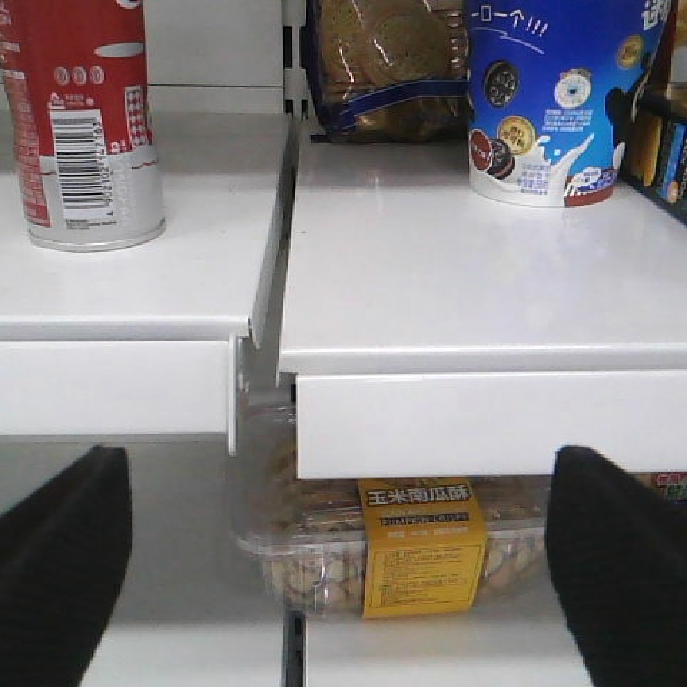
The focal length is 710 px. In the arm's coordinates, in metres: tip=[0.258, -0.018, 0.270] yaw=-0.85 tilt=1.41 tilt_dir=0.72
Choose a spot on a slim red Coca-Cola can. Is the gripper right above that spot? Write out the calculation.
Slim red Coca-Cola can: pixel (73, 63)
Spot straight below the gripper: (337, 562)
Error right in the image: about -0.089 m
Error up in the image: about 0.162 m
Image right, in the arm's axes = (cos(yaw), sin(yaw)) = (cos(-0.85), sin(-0.85)) = (0.660, -0.751)
Image up, in the arm's axes = (-sin(yaw), cos(yaw)) = (0.751, 0.660)
Move = error right * image right + error up * image up = -0.089 * (0.660, -0.751) + 0.162 * (0.751, 0.660) = (0.063, 0.174) m
Goal = tip + move = (0.258, -0.018) + (0.063, 0.174) = (0.321, 0.156) m
Length of the move = sqrt(0.063^2 + 0.174^2) = 0.185 m
Lined up (within 0.02 m)? 0.185 >= 0.02, so no
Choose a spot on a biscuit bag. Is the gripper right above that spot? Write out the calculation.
Biscuit bag: pixel (385, 60)
Spot straight below the gripper: (337, 562)
Error right in the image: about 0.028 m
Error up in the image: about 0.340 m
Image right, in the arm's axes = (cos(yaw), sin(yaw)) = (cos(-0.85), sin(-0.85)) = (0.660, -0.751)
Image up, in the arm's axes = (-sin(yaw), cos(yaw)) = (0.751, 0.660)
Move = error right * image right + error up * image up = 0.028 * (0.660, -0.751) + 0.340 * (0.751, 0.660) = (0.274, 0.203) m
Goal = tip + move = (0.258, -0.018) + (0.274, 0.203) = (0.532, 0.185) m
Length of the move = sqrt(0.274^2 + 0.203^2) = 0.341 m
Lined up (within 0.02 m)? 0.341 >= 0.02, so no
